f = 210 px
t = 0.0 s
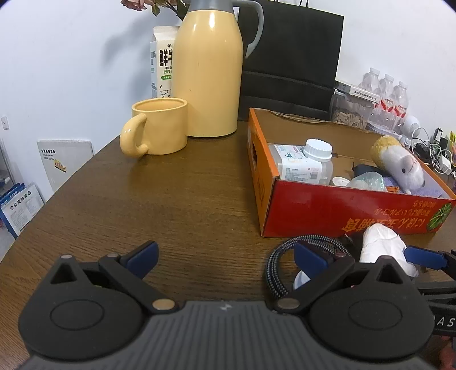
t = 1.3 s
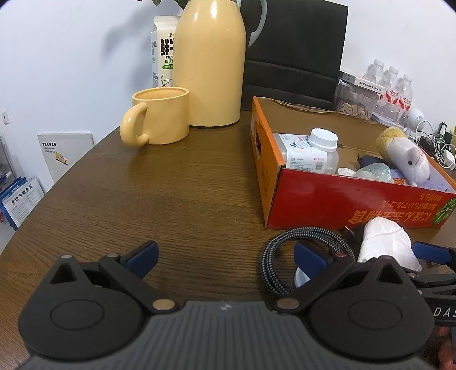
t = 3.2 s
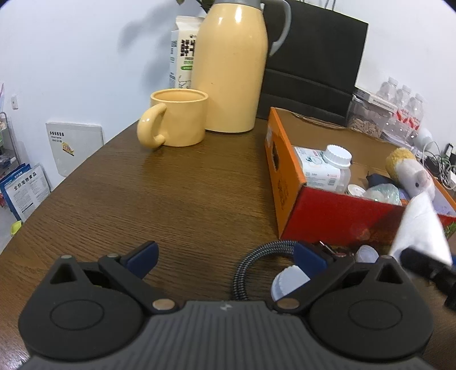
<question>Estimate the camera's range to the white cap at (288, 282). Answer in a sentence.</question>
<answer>Relative to the camera, the white cap at (288, 282) sits at a depth of 144 mm.</answer>
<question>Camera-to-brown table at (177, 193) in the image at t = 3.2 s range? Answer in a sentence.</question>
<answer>The distance between the lens and the brown table at (177, 193) in the image at t = 3.2 s is 238 mm.</answer>
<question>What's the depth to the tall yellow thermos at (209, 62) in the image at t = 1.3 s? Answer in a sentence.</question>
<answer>The photo places the tall yellow thermos at (209, 62) in the image at t = 1.3 s at a depth of 307 mm.</answer>
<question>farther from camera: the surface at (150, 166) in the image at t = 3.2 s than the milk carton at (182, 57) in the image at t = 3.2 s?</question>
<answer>Nope</answer>
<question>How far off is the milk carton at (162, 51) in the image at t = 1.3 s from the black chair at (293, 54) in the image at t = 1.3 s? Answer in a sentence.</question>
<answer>The milk carton at (162, 51) in the image at t = 1.3 s lies at a distance from the black chair at (293, 54) in the image at t = 1.3 s of about 289 mm.</answer>
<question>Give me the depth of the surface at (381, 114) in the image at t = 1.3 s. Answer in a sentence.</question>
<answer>The camera depth at the surface at (381, 114) in the image at t = 1.3 s is 475 mm.</answer>
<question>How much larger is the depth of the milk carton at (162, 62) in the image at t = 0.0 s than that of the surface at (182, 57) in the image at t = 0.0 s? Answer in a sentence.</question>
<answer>The depth of the milk carton at (162, 62) in the image at t = 0.0 s exceeds that of the surface at (182, 57) in the image at t = 0.0 s by 73 mm.</answer>
